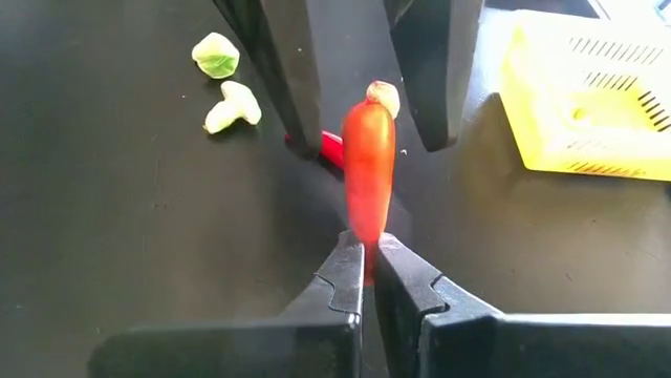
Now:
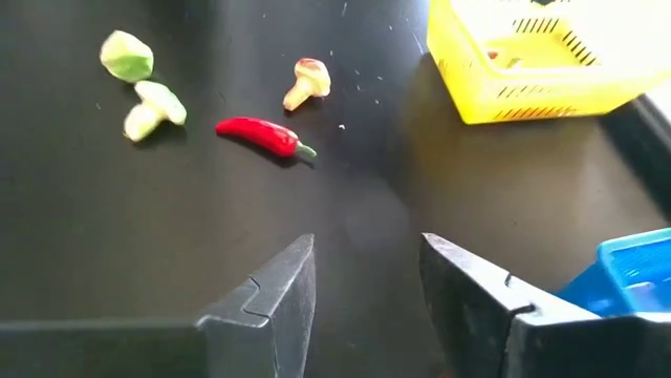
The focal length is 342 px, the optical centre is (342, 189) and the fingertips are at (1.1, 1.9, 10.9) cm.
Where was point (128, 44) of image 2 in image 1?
[220, 45]
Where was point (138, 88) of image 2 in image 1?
[224, 86]
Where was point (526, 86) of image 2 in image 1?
[596, 143]
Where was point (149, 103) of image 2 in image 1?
[231, 101]
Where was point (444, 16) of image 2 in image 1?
[521, 61]
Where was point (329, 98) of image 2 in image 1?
[396, 122]
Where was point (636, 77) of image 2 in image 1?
out of view
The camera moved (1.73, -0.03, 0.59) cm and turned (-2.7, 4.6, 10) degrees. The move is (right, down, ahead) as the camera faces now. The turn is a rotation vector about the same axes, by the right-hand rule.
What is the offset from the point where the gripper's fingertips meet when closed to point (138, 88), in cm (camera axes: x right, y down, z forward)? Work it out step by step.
In image 1: (224, 86)
Lens distortion: small
Corrected for the turn = (224, 86) rotated by (2.7, -4.6, -10) degrees = (172, 90)
Parallax in x = 172 - 138 = 34 px
Pixels from centre = 172 - 342 = -170 px
Depth = (focal length * move right - pixels from centre * move ahead) / parallax = (342 * 1.73 - (-170) * 0.59) / 34 = (591.66 - (-100.3)) / 34 = 691.96 / 34 = 20.4 cm
Right of the camera ~ -12.3 cm
Down from the camera ~ -6.1 cm
Offset = (right, down, depth) - fingertips = (-12.3, -6.1, 20.4) - (1.1, 1.9, 10.9) = (-13.4, -8.0, 9.5) cm
Between the fingers? no
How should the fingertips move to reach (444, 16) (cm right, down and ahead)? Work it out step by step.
In image 1: (521, 61)
Lens distortion: small
Corrected for the turn = (521, 61) rotated by (2.7, -4.6, -10) degrees = (465, 21)
Parallax in x = 465 - 444 = 21 px
Pixels from centre = 465 - 342 = 123 px
Depth = (focal length * move right - pixels from centre * move ahead) / parallax = (342 * 1.73 - 123 * 0.59) / 21 = (591.66 - 72.57) / 21 = 519.09 / 21 = 24.7 cm
Right of the camera = (x - centre x) * depth / focal length = (444 - 342) * 24.7 / 342 = 7.4 cm
Down from the camera = (y - centre y) * depth / focal length = (16 - 189) * 24.7 / 342 = -12.5 cm
Offset = (right, down, depth) - fingertips = (7.4, -12.5, 24.7) - (1.1, 1.9, 10.9) = (6.3, -14.4, 13.8) cm
Between the fingers? no
